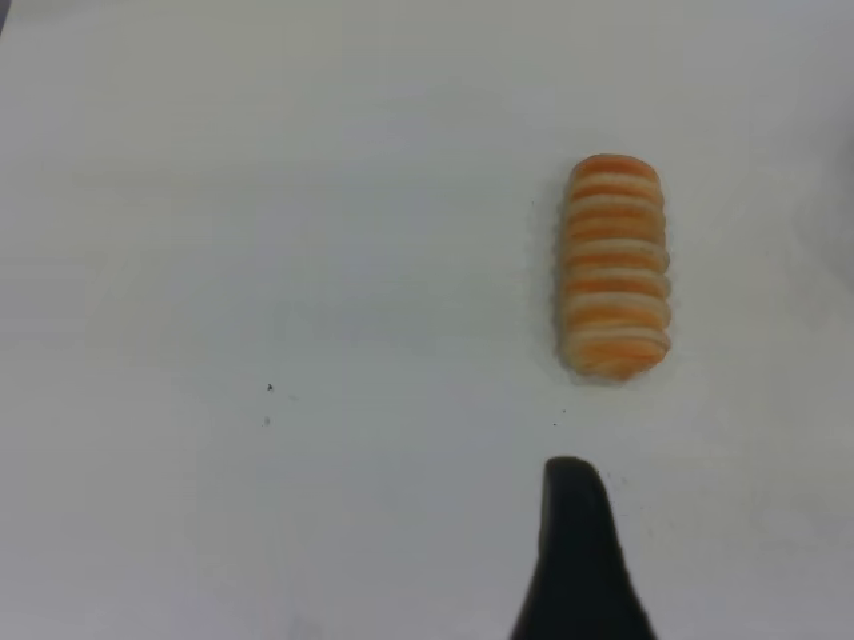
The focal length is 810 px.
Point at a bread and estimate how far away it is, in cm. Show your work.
Position in the image: (614, 267)
Edges: (557, 267), (667, 267)
Span in the image = 667 - 557 = 110 px
Actual span ≈ 6.4 cm
Depth = focal length * actual span / span in the image = 810 * 6.4 / 110 = 47.1 cm
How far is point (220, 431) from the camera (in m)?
0.454
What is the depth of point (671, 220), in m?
0.531
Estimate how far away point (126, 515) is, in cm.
43.2
